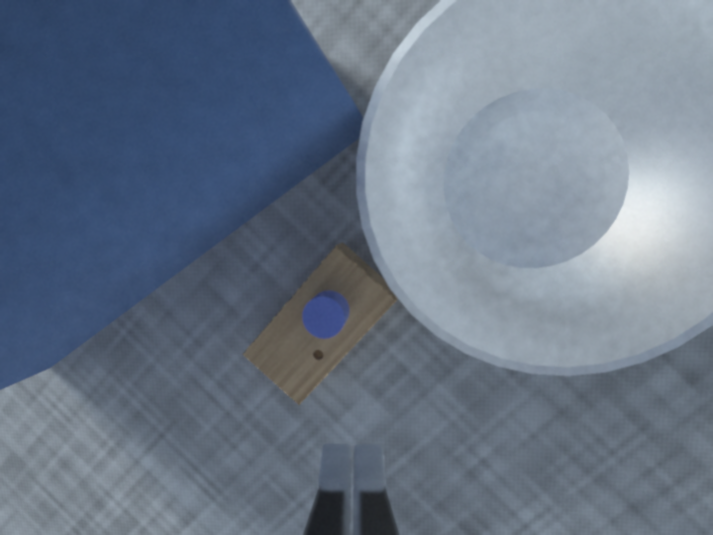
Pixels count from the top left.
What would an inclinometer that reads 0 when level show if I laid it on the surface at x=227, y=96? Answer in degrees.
90 deg
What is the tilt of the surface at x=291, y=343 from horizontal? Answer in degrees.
0 deg
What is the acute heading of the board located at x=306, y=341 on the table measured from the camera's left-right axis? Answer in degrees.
49 deg
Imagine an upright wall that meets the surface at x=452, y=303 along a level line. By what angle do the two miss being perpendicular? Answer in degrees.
60 deg
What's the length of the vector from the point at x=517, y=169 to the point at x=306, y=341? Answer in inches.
4.2 inches
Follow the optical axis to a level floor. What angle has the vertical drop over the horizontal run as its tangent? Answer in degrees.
78 deg
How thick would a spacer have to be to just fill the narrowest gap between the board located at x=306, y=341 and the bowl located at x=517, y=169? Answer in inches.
0.6 inches
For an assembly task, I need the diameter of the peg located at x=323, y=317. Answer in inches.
0.6 inches
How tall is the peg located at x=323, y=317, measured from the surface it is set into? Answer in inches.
0.5 inches
